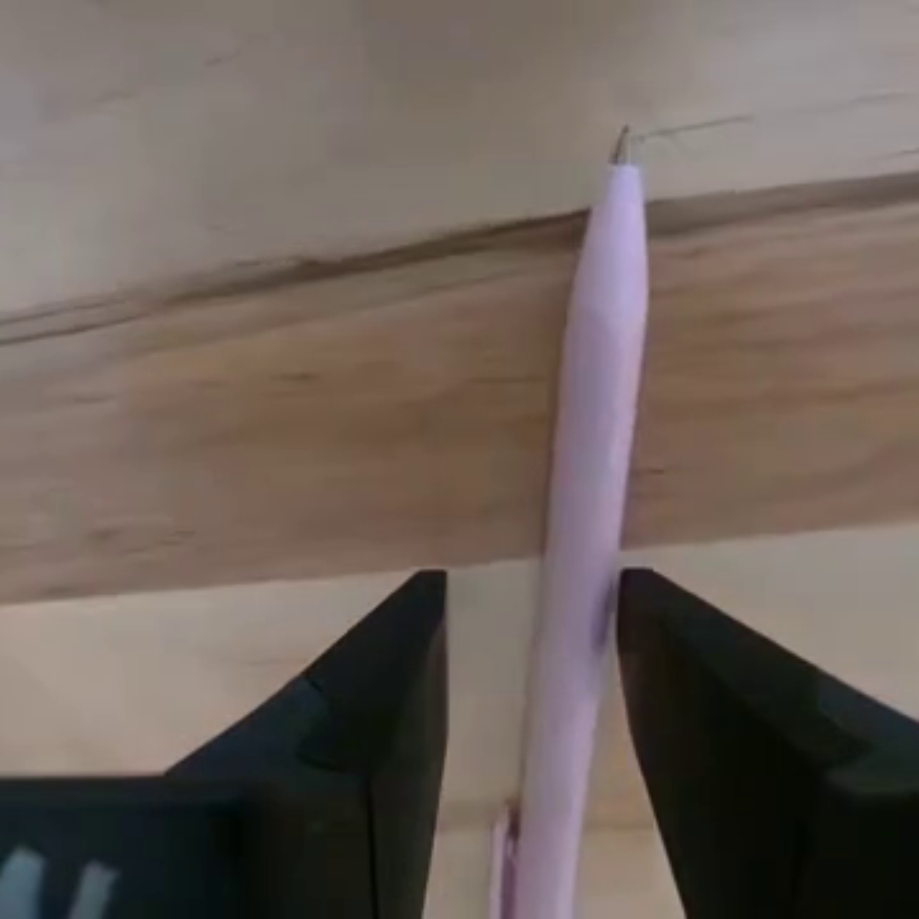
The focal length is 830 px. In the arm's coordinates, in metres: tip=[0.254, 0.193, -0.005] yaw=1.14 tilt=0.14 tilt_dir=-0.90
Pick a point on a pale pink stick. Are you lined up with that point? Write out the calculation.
Pale pink stick: pixel (583, 486)
Going straight down, the gripper lands at: (544, 591)
Gap right in the image: about 0.004 m
Gap up in the image: about 0.016 m
Image right, in the arm's axes = (cos(yaw), sin(yaw)) = (cos(1.14), sin(1.14)) = (0.418, 0.909)
Image up, in the arm's axes = (-sin(yaw), cos(yaw)) = (-0.909, 0.418)
Move = gap right * image right + gap up * image up = 0.004 * (0.418, 0.909) + 0.016 * (-0.909, 0.418) = (-0.013, 0.010) m
Goal = tip + move = (0.254, 0.193) + (-0.013, 0.010) = (0.241, 0.203) m
Distance to move = sqrt((-0.013)^2 + 0.010^2) = 0.016 m
Lined up (within 0.02 m)? 0.016 < 0.02, so yes
